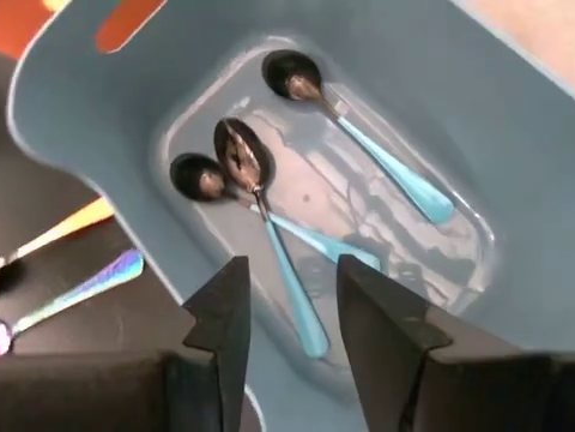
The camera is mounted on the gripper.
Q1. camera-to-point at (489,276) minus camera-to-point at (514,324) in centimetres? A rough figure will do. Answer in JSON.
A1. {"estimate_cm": 4}

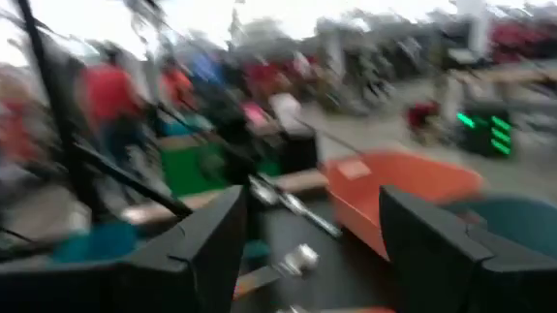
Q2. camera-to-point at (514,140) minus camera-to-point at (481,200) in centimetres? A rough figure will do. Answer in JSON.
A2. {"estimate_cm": 268}

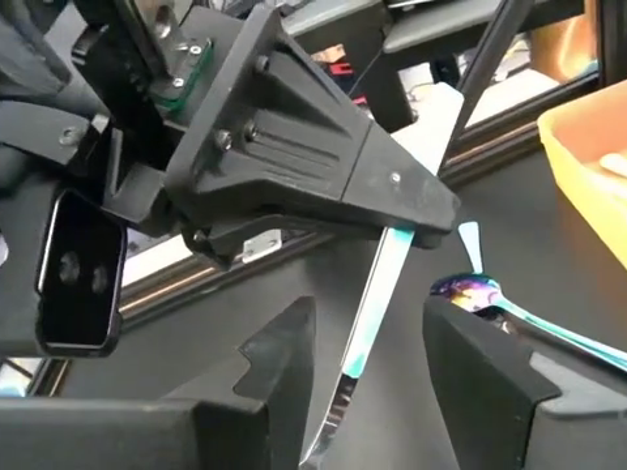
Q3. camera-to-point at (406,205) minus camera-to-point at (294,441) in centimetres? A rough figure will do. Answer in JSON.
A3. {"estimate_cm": 5}

